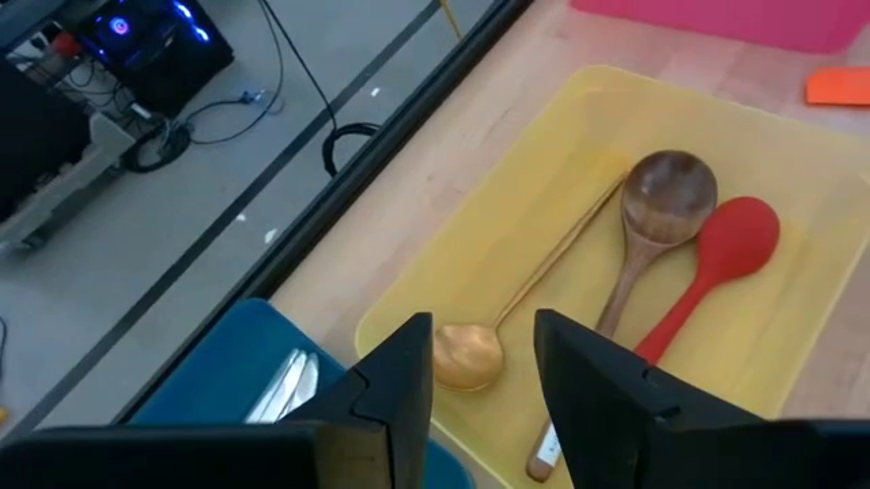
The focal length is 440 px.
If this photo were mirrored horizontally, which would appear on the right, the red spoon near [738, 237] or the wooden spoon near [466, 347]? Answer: the wooden spoon
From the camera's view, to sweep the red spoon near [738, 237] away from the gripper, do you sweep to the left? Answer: no
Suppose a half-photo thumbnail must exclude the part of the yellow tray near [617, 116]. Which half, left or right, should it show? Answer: left
